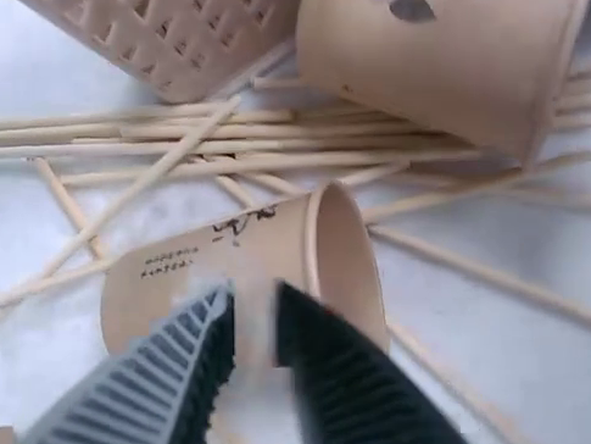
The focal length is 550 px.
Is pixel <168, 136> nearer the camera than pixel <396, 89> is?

Nope

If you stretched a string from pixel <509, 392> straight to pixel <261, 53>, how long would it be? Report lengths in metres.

0.156m

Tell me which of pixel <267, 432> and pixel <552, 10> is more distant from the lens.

Pixel <267, 432>

